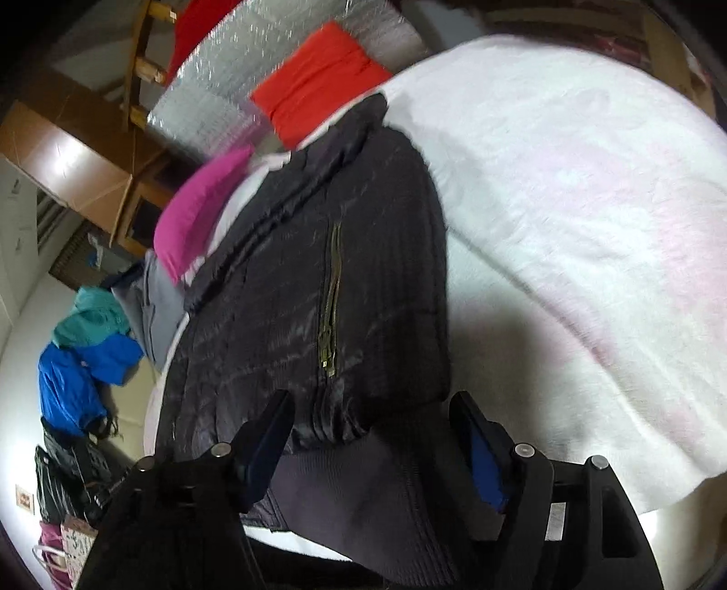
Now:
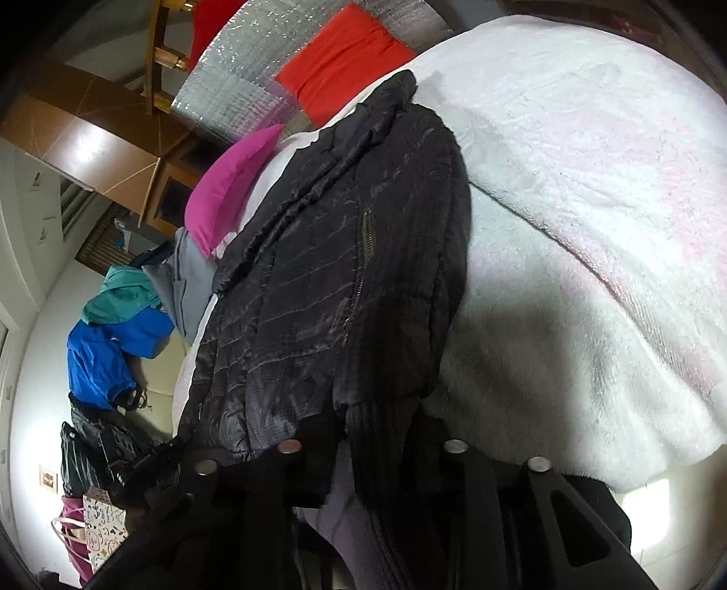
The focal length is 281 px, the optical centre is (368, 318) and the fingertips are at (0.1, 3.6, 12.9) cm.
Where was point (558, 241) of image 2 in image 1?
[541, 303]
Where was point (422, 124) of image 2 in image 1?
[391, 143]
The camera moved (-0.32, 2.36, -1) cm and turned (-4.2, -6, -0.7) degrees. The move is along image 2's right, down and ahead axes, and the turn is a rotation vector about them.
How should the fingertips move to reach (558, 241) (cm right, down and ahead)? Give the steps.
In image 1: (541, 303)
Lens distortion: too large to triangulate
Estimated depth ≈ 11.0 cm
Right of the camera ≈ 9.2 cm
Down from the camera ≈ -3.8 cm
Offset = (right, down, depth) - fingertips = (9.2, -3.8, 11.0) - (0.1, 3.6, 12.9) = (9.1, -7.4, -1.9) cm
Between the fingers? no
